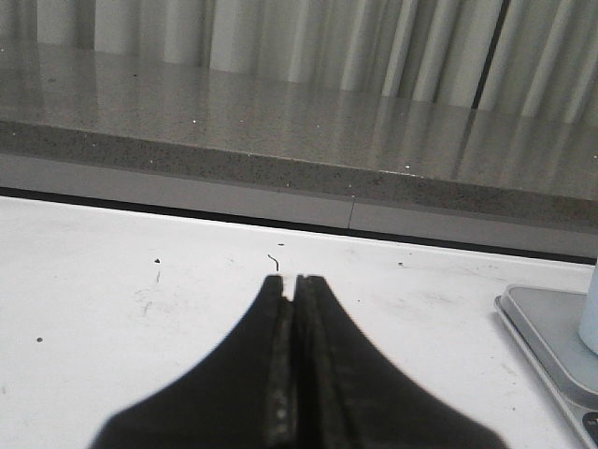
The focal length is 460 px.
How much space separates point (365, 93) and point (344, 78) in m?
0.070

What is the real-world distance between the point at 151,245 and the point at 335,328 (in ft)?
1.485

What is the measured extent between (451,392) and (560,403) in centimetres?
7.9

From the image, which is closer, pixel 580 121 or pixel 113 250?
pixel 113 250

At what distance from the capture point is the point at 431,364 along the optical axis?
1.306 feet

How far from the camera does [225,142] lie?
0.583m

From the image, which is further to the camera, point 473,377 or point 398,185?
point 398,185

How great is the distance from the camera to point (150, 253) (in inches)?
19.45

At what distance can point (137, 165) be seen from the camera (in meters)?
0.562

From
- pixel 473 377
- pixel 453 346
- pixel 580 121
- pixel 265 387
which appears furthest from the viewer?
pixel 580 121

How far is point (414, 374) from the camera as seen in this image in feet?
1.256

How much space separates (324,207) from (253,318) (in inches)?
19.74

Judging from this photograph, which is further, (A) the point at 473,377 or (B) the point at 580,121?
(B) the point at 580,121

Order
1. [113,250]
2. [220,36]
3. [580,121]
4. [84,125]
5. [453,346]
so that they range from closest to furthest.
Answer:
[453,346]
[113,250]
[84,125]
[220,36]
[580,121]

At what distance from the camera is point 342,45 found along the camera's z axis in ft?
3.714

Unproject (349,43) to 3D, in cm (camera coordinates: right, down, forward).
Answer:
(12.2, -38.8, 111.7)

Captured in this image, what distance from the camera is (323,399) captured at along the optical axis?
0.072m

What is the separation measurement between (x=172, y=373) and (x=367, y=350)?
0.978 ft

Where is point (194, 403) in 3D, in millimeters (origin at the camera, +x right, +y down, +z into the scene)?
(-14, 27, 63)

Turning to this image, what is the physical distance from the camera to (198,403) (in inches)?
2.47

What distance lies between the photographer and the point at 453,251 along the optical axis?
2.010 feet

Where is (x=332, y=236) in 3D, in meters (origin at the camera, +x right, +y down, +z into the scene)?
(0.043, 0.043, 0.600)

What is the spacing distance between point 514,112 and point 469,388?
1.013 meters
